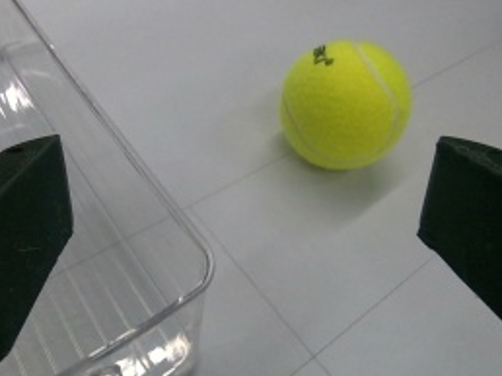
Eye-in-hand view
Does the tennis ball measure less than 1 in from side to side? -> No
